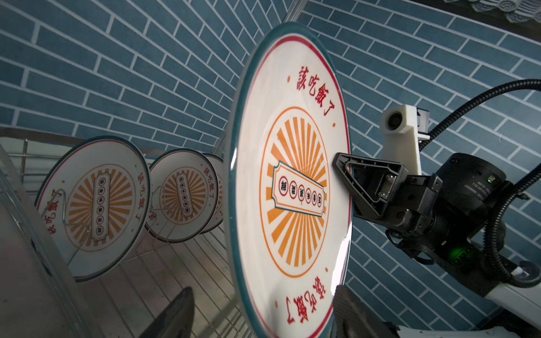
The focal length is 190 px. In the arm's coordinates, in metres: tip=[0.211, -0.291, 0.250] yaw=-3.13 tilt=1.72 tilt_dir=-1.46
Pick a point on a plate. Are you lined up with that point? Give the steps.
Plate: pixel (100, 174)
Going straight down, the gripper lands at: (261, 294)
Gap right in the image: about -0.198 m
Gap up in the image: about 0.194 m
Image right, in the arm's axes = (cos(yaw), sin(yaw)) = (cos(-3.13), sin(-3.13)) = (-1.000, -0.012)
Image up, in the arm's axes = (-sin(yaw), cos(yaw)) = (0.012, -1.000)
Move = gap right * image right + gap up * image up = -0.198 * (-1.000, -0.012) + 0.194 * (0.012, -1.000) = (0.200, -0.192) m
New position = tip + move = (0.211, -0.291) + (0.200, -0.192) = (0.411, -0.483) m
Length of the move = sqrt(0.200^2 + (-0.192)^2) = 0.277 m
Lined up (within 0.02 m)? 0.277 >= 0.02, so no
